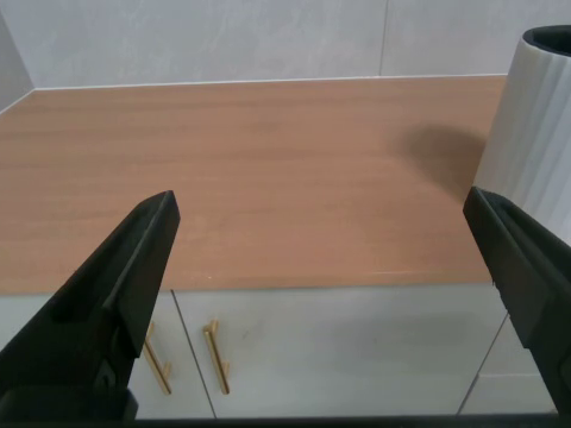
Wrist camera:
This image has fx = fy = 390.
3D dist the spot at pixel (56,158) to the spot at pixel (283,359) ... 48 centimeters
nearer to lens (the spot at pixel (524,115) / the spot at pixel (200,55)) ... The spot at pixel (524,115)
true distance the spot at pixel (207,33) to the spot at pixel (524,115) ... 65 centimeters
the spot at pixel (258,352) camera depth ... 51 centimeters
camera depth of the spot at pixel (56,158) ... 63 centimeters
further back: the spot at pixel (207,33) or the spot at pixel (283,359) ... The spot at pixel (207,33)
